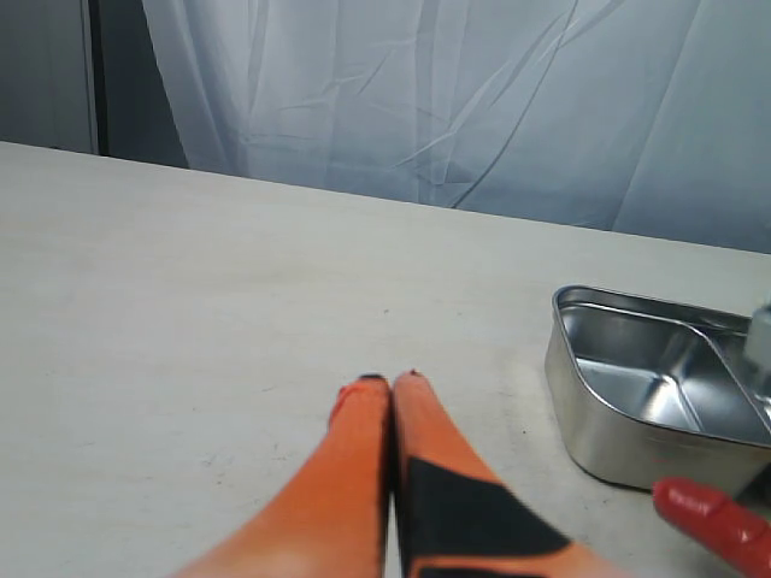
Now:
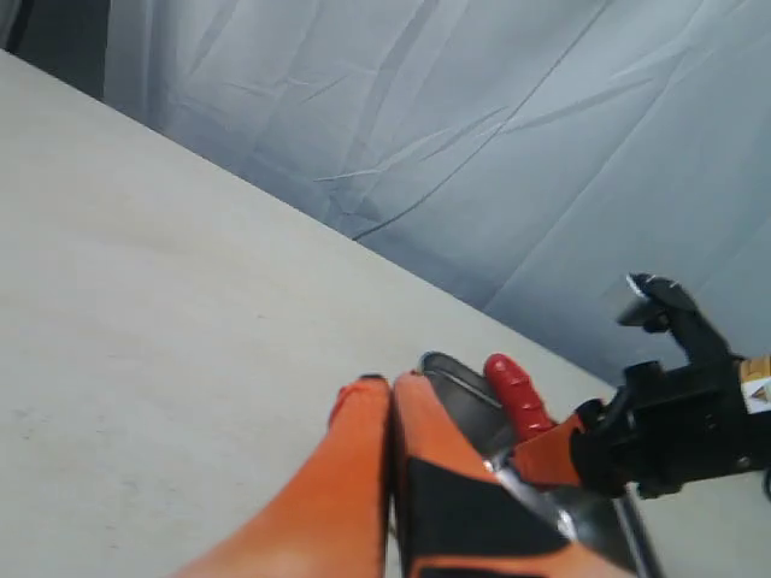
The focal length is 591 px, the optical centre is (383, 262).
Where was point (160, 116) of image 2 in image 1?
[238, 162]
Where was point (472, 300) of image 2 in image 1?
[595, 223]
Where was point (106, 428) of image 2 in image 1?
[281, 453]
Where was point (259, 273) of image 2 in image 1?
[372, 272]
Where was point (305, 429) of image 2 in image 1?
[462, 402]
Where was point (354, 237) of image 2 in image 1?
[453, 205]
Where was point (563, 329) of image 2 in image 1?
[706, 218]
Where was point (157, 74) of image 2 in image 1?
[223, 125]
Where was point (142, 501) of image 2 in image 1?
hidden
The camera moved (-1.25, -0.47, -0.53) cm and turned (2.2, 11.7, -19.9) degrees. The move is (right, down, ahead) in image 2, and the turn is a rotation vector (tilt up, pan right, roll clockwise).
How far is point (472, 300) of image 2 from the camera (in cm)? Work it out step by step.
Same point in image 1: (595, 223)
Lens distortion: small
Corrected for the turn = (595, 223) rotated by (-2.2, -11.7, 19.9) degrees = (465, 297)
Disparity in x = 465 - 472 = -7 px, too small to triangulate
Estimated depth: about 87.3 cm
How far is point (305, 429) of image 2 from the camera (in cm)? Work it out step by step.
Same point in image 1: (462, 402)
Lens distortion: small
Corrected for the turn = (462, 402) rotated by (-2.2, -11.7, 19.9) degrees = (286, 424)
Disparity in x = 286 - 305 = -19 px
Pixels from centre = 286 - 383 = -97 px
Depth = (focal length * move right - pixels from centre * move ahead) / disparity = (591 * (-1.25) - (-97) * (-0.53)) / (-19) = (-738.75 - 51.41) / (-19) = -790.16 / (-19) = 41.6 cm
